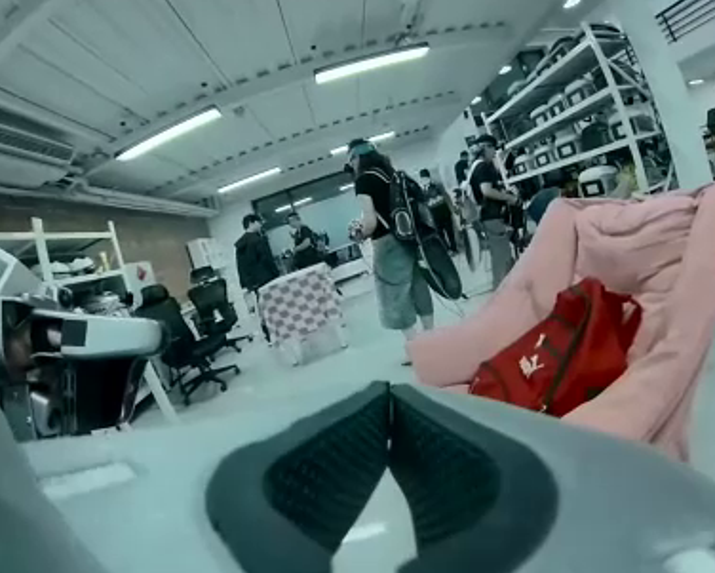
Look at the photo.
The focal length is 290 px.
Q1. How far is the backpack at pixel (554, 349) away from the surface at (270, 318)? (Unit: feet)
A1. around 8.0 ft

Q2. From where the camera sits, does the backpack at pixel (554, 349) lie nearer than the surface at (120, 265)?
A2. yes

Q3. Given 30 ft, is the surface at (425, 75) nearer the camera than that?
A3. yes

